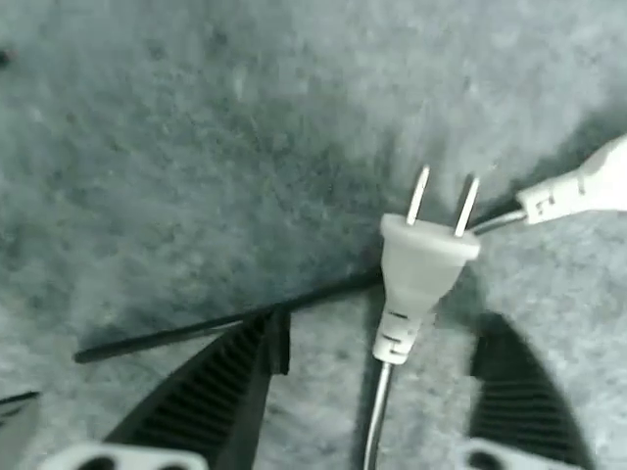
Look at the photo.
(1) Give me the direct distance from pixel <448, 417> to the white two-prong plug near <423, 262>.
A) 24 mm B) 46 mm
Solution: B
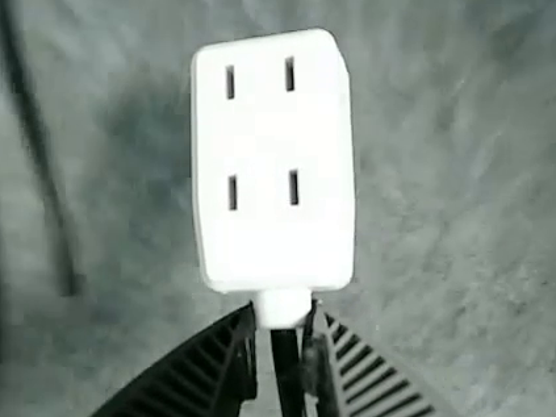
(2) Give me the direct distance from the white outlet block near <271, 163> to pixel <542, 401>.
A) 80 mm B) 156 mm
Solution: B
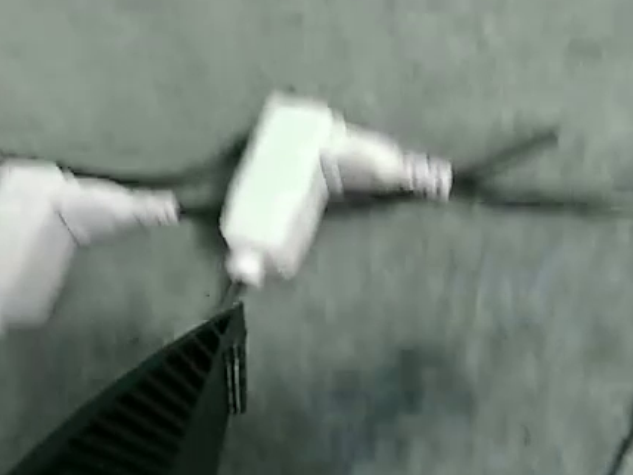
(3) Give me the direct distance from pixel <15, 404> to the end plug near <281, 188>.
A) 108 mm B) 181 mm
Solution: A
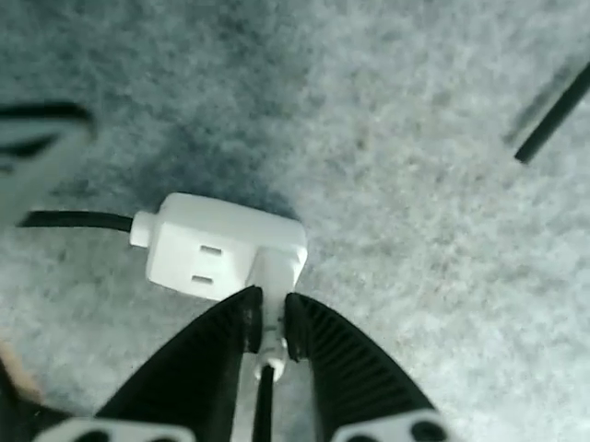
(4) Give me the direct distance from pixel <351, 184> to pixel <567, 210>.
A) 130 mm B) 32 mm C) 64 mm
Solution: C
